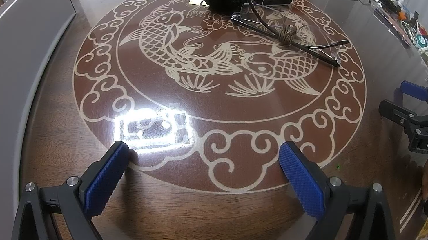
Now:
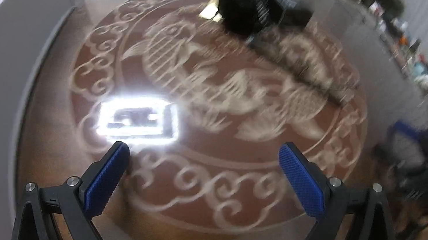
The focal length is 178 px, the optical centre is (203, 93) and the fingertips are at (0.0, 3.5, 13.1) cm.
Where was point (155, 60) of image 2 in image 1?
[148, 42]
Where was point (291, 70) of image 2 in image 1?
[278, 38]
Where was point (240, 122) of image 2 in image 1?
[229, 83]
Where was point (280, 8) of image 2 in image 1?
out of view
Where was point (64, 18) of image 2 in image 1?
[67, 23]
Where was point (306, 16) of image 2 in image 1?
out of view
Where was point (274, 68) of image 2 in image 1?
[260, 38]
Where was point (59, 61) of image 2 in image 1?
[64, 56]
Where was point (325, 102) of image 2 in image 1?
[316, 64]
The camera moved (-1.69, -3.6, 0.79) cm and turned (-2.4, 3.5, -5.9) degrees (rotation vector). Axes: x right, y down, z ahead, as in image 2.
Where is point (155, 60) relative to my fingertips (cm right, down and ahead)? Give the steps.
Match in image 1: (148, 42)
Lens distortion: too large to triangulate
Depth by eye ≈ 16.5 cm
Right of the camera ≈ -4.6 cm
Down from the camera ≈ -3.2 cm
From the fingertips = (right, down, depth) - fingertips = (-4.6, -3.2, 16.5) - (0.0, 3.5, 13.1) = (-4.6, -6.7, 3.4) cm
Between the fingers? no
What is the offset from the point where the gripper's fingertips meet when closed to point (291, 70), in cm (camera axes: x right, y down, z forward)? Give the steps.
Match in image 1: (278, 38)
Lens distortion: too large to triangulate
Depth by eye ≈ 17.8 cm
Right of the camera ≈ 9.7 cm
Down from the camera ≈ -2.5 cm
From the fingertips = (right, down, depth) - fingertips = (9.7, -2.5, 17.8) - (0.0, 3.5, 13.1) = (9.7, -6.0, 4.7) cm
Between the fingers? no
